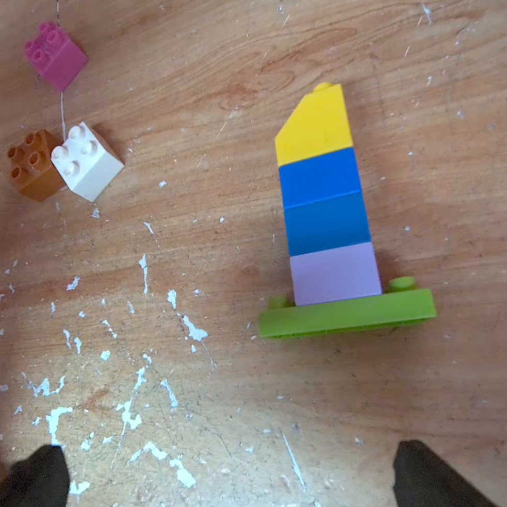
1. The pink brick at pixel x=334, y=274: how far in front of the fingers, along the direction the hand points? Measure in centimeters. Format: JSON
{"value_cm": 5.7}
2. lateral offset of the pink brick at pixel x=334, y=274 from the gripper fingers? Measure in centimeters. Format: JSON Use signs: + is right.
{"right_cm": 4.0}
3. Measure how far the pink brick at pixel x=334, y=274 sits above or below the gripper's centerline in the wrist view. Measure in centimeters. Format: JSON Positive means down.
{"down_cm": -2.4}
